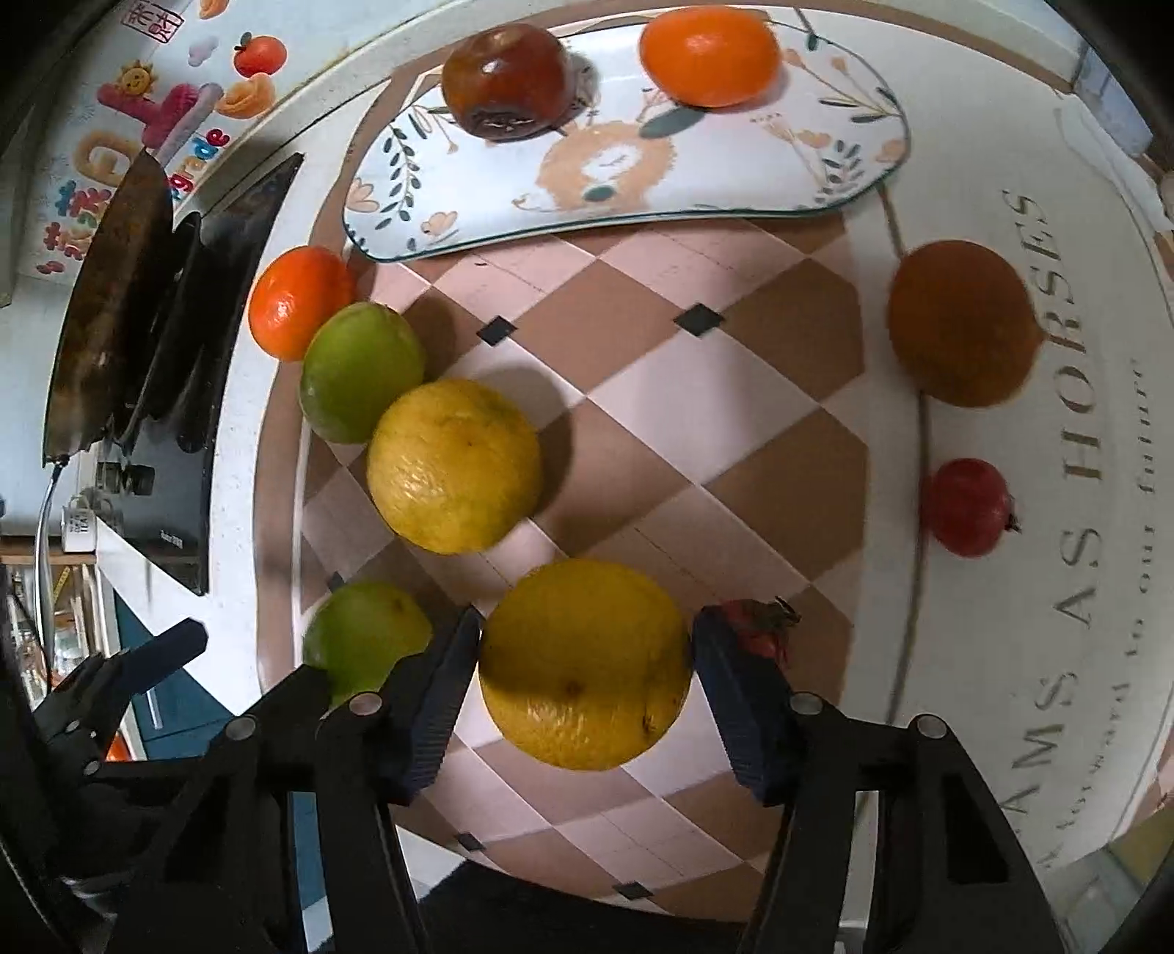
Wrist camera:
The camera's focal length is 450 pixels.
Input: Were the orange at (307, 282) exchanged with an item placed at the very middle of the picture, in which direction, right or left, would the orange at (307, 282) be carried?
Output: right
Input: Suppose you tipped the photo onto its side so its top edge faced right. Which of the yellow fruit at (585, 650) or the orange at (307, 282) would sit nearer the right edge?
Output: the orange
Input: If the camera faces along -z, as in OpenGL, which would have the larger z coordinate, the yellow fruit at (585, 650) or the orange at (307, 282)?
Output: the yellow fruit
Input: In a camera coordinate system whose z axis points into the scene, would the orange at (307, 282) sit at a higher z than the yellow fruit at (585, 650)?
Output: yes
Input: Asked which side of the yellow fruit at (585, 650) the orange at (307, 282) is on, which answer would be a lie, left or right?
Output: right
